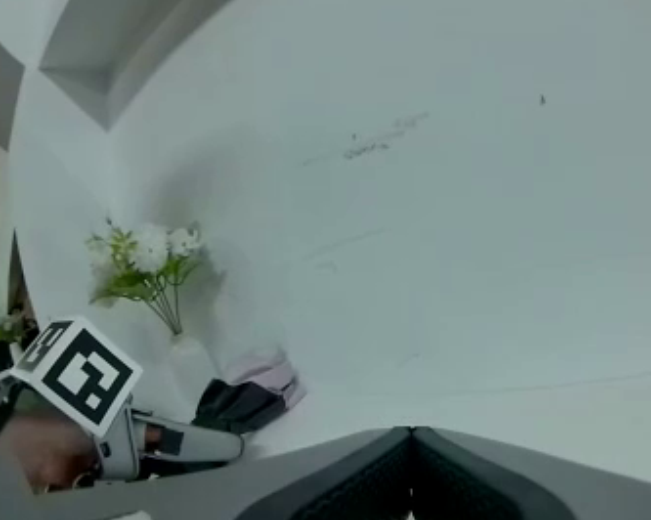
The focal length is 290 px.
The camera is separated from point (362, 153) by 11.5 inches.
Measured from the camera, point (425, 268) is 10.9 inches away.
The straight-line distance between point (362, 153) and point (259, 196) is 5.9 inches.
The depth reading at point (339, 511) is 2.5 inches.
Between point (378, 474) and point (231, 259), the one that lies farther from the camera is point (231, 259).
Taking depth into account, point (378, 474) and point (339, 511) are 0.7 inches apart.
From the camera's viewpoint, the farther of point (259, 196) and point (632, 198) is point (259, 196).
